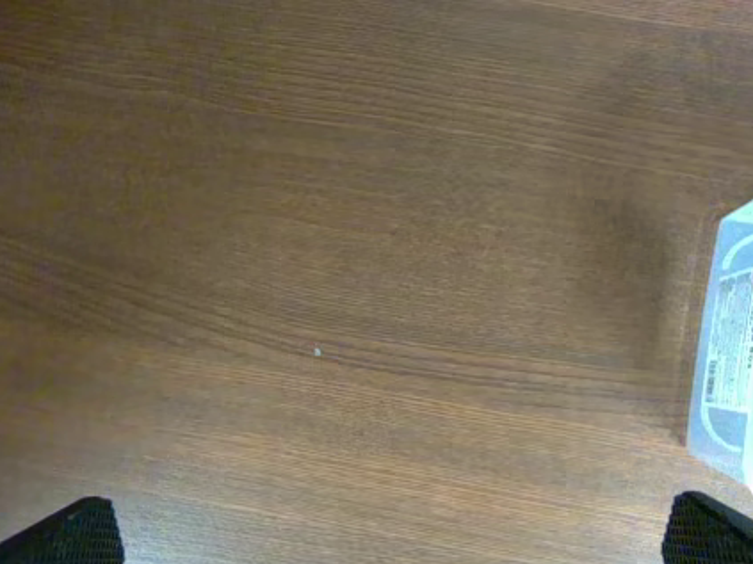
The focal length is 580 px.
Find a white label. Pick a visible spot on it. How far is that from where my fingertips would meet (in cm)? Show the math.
Where the fingertips would meet: at (391, 526), depth: about 9.5 cm
White label: at (741, 290), depth: about 32.4 cm
Forward = object depth - fingertip depth = 32.4 - 9.5 = 22.9 cm
Right of the fingertips: about 19.5 cm
Down from the fingertips: about -5.1 cm
Straight-line distance = sqrt(forward^2 + right^2 + down^2) = sqrt(22.9^2 + 19.5^2 + (-5.1)^2) = 30.5 cm
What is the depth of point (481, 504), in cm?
38.6
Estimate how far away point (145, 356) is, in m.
0.40
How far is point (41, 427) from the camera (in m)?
0.41
